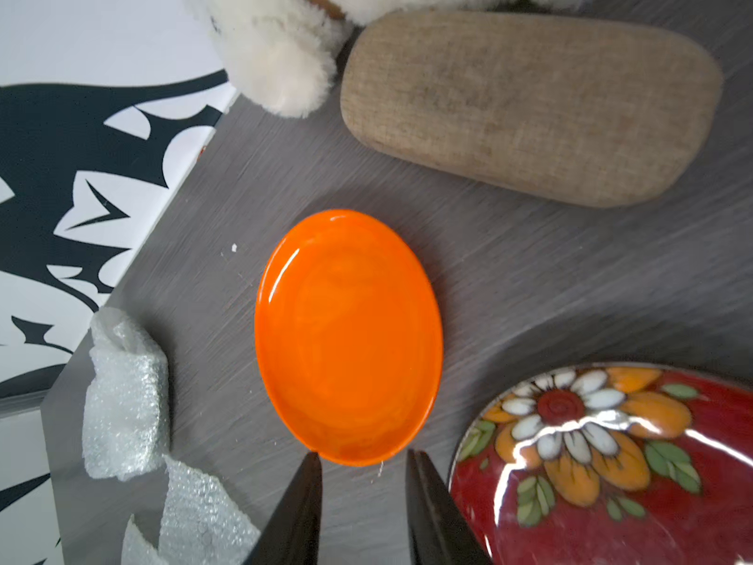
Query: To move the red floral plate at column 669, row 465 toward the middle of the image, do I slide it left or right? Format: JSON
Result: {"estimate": "left"}
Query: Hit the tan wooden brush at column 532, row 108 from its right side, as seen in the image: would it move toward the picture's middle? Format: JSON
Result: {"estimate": "yes"}
